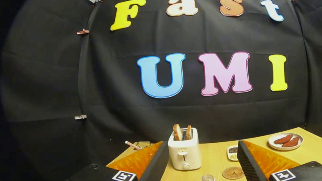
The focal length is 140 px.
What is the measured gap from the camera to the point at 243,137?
769 millimetres

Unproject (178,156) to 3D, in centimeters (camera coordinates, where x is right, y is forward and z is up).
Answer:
(4.7, 48.6, -28.8)

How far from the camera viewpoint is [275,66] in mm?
731

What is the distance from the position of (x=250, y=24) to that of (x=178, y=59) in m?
0.621

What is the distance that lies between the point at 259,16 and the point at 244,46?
37.4 cm

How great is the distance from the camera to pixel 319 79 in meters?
0.565

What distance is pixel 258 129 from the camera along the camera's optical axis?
0.751 m

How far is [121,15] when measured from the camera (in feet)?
3.075

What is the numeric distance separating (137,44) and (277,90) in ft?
3.426

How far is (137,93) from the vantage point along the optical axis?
90.2 cm

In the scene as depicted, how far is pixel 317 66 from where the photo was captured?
0.568 metres

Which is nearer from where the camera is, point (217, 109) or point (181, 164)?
point (181, 164)

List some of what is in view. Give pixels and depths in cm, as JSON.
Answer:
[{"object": "round brown coaster", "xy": [233, 172], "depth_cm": 38.4}, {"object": "white toaster", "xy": [184, 153], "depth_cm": 48.1}, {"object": "small dish", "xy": [232, 155], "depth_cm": 50.6}]

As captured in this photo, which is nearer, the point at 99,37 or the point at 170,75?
the point at 170,75

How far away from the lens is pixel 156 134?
0.876 m

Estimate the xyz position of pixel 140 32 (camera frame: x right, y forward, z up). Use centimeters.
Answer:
(-16.4, 89.9, 44.3)

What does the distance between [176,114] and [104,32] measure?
87.0 cm
